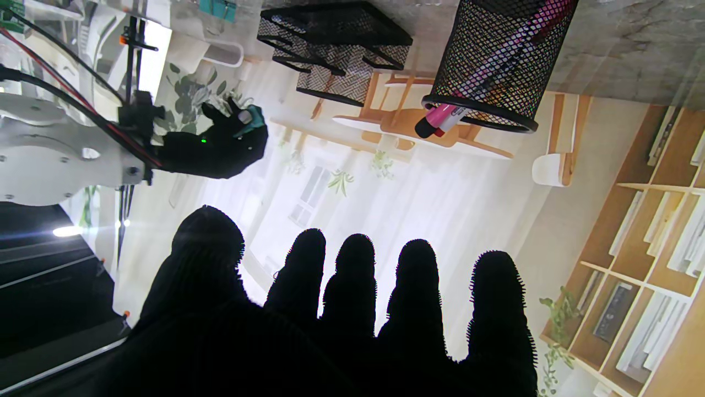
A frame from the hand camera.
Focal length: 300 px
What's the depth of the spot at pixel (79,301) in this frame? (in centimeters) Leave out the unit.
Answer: 260.1
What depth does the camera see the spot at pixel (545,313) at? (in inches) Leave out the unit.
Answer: 16.0
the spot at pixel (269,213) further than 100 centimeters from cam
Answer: no
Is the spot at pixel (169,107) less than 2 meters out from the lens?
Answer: yes
